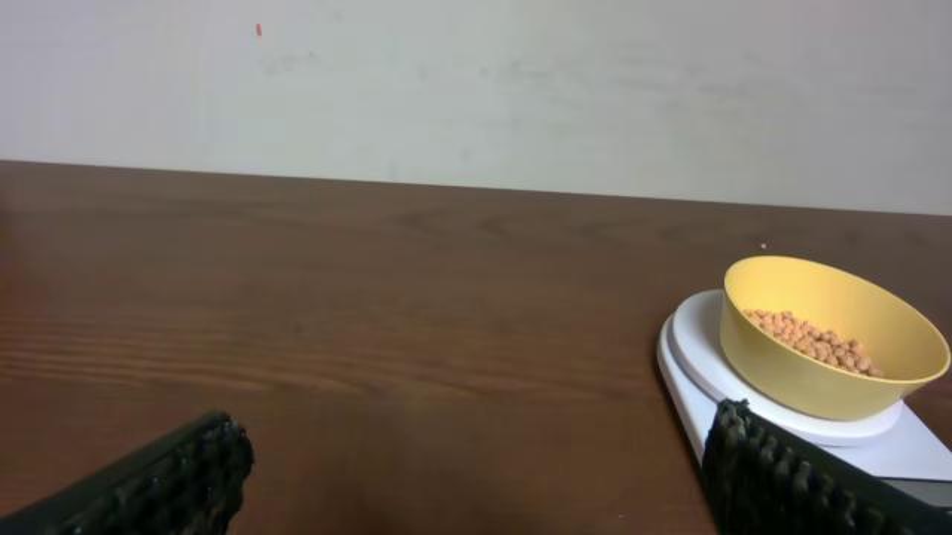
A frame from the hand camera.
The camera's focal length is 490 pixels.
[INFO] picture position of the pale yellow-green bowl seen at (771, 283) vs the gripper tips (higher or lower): Higher.
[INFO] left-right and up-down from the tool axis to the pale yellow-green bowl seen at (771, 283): Right by 0.21 metres, then down by 0.09 metres.
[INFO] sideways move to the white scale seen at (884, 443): Right by 0.24 metres.
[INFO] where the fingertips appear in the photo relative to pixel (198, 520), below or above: Above.
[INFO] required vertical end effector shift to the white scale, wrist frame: Down by 0.14 metres.
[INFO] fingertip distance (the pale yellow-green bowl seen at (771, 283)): 0.32 metres.
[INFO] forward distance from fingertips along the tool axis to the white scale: 0.14 metres.
